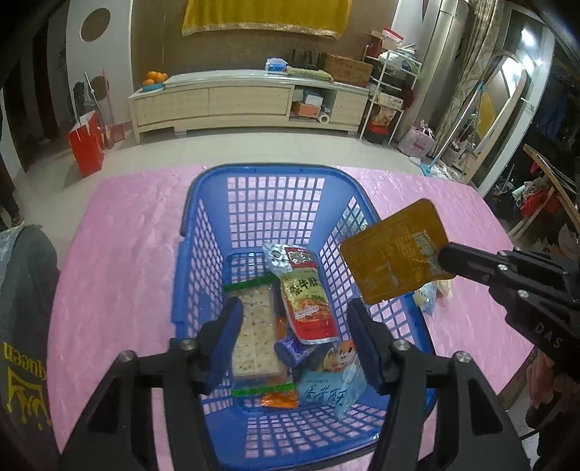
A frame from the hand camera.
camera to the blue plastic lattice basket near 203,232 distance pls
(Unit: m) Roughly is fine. Around 0.20 m.
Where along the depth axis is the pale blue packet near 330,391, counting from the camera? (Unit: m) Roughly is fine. The pale blue packet near 330,391 sits about 0.15 m away.
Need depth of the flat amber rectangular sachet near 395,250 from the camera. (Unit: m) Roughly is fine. Close to 0.15 m.
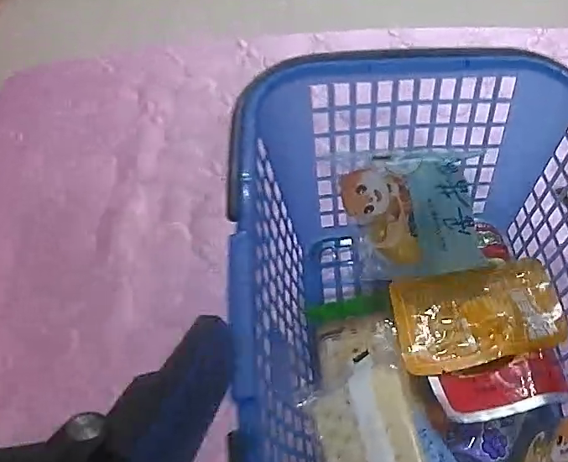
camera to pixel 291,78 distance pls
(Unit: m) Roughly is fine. Around 0.24 m.
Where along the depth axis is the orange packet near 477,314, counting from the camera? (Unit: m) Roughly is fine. The orange packet near 477,314 sits about 0.26 m away.
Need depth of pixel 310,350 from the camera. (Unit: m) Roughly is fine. Close to 0.29 m.
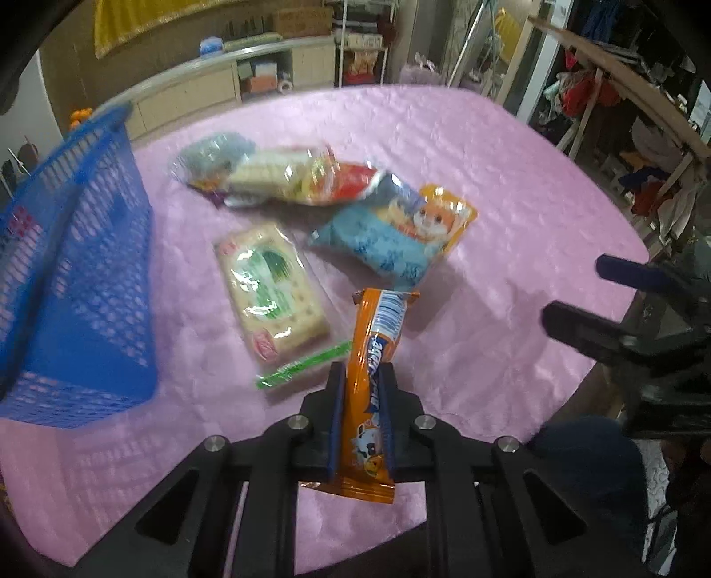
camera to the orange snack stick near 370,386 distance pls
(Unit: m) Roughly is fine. Around 0.10 m.
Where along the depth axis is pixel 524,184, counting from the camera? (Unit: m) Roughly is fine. Pixel 524,184 sits about 0.29 m away.
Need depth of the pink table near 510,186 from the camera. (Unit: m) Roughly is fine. Close to 0.28 m.
